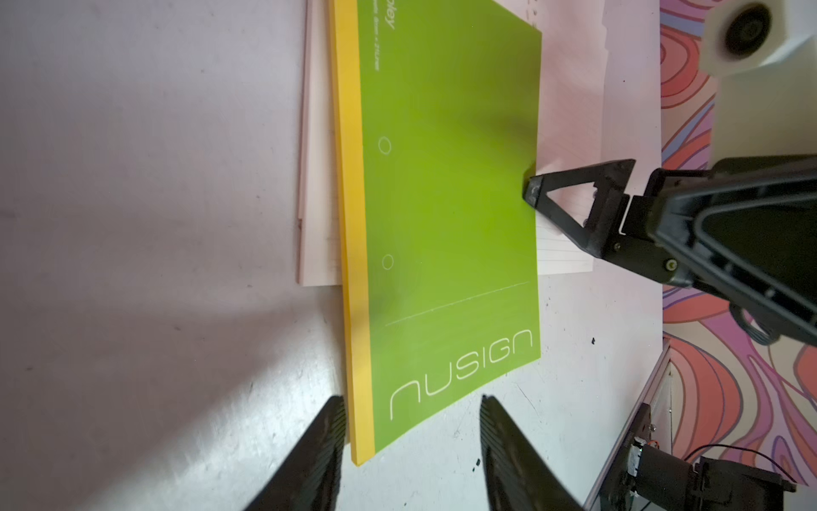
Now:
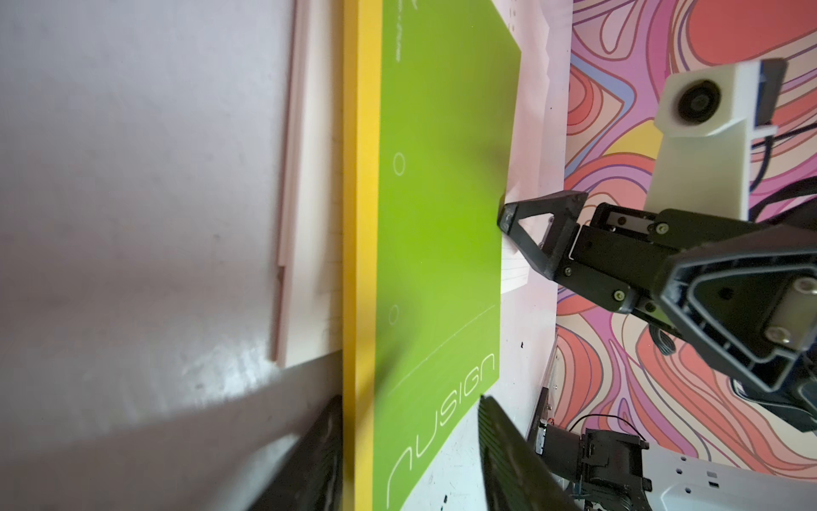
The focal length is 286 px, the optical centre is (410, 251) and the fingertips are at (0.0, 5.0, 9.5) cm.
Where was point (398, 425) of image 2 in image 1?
[400, 356]
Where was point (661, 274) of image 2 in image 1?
[656, 208]
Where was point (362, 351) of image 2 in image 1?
[354, 284]
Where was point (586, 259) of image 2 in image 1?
[637, 231]
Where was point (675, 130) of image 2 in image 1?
[724, 68]
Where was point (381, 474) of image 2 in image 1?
[382, 390]
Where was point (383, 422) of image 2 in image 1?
[381, 347]
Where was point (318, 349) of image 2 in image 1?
[327, 280]
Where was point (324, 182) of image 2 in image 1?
[328, 163]
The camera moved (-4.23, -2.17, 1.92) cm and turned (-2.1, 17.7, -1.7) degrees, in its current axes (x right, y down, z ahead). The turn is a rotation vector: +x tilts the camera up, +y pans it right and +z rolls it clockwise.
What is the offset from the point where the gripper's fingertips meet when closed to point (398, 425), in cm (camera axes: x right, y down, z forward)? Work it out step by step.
Same point in image 1: (400, 356)
Lens distortion: small
Corrected for the turn = (400, 356) rotated by (2.1, -17.7, 1.7) degrees = (305, 349)
Parallax in x = 305 - 398 = -93 px
Pixels from centre = 305 - 410 = -105 px
Depth = (focal length * move right - pixels from centre * move ahead) / parallax = (286 * (-4.23) - (-105) * 1.92) / (-93) = (-1209.78 - (-201.6)) / (-93) = -1008.18 / (-93) = 10.8 cm
Right of the camera: about -0.5 cm
Down from the camera: about 6.1 cm
From the fingertips = (right, down, depth) - fingertips = (-0.5, 6.1, 10.8) - (0.0, 5.0, 9.5) = (-0.5, 1.1, 1.3) cm
Between the fingers? maybe
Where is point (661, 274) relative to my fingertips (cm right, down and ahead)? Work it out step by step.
Same point in image 1: (656, 208)
Lens distortion: small
Corrected for the turn = (656, 208) rotated by (2.1, -17.7, 1.7) degrees = (533, 211)
Parallax in x = 533 - 661 = -128 px
Pixels from centre = 533 - 410 = 123 px
Depth = (focal length * move right - pixels from centre * move ahead) / parallax = (286 * (-4.23) - 123 * 1.92) / (-128) = (-1209.78 - 236.16) / (-128) = -1445.94 / (-128) = 11.3 cm
Right of the camera = (x - centre x) * depth / focal length = (661 - 410) * 11.3 / 286 = 9.9 cm
Down from the camera = (y - centre y) * depth / focal length = (274 - 251) * 11.3 / 286 = 0.9 cm
From the fingertips = (right, down, depth) - fingertips = (9.9, 0.9, 11.3) - (0.0, 5.0, 9.5) = (9.9, -4.1, 1.8) cm
Between the fingers? no
